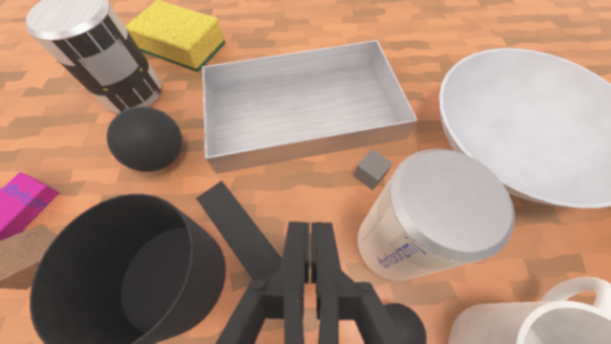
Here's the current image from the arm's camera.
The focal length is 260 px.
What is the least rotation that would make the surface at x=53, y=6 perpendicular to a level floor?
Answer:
90 degrees.
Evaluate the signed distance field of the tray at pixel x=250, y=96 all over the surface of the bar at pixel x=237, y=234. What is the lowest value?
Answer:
1.0cm.
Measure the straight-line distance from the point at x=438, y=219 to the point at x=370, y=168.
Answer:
12.6cm.
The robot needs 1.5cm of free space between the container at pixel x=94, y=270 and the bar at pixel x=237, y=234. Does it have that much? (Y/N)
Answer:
N.
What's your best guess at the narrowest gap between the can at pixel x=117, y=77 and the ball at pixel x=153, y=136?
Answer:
4.3cm.
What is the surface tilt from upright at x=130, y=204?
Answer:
0 degrees.
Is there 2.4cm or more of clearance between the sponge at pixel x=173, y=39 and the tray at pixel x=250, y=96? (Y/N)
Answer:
Y.
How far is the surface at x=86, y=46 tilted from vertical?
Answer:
0 degrees.
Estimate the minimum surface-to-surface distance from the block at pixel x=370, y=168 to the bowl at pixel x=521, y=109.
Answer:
5.6cm.
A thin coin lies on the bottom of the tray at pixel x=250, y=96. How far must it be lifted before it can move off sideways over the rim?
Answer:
3.2cm.
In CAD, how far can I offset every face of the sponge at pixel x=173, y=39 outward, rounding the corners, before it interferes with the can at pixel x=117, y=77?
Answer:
3.0cm.
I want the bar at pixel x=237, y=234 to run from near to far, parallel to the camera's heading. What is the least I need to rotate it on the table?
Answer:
38 degrees.
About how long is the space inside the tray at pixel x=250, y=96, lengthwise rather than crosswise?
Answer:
21.7cm.
